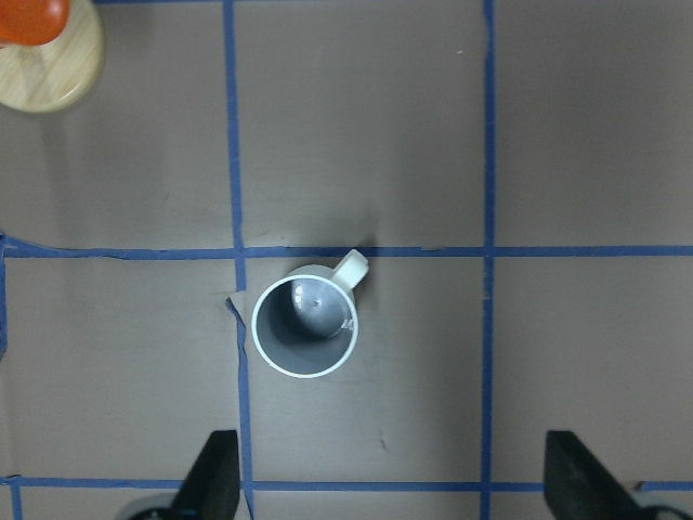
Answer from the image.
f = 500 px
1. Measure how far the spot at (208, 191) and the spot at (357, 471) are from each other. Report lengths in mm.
317
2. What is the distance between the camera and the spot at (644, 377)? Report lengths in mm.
494
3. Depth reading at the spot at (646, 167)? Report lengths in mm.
471
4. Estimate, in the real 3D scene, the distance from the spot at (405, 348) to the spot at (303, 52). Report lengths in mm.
297
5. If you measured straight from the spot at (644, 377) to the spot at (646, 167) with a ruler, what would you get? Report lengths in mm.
205
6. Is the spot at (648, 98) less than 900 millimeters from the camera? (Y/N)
Y
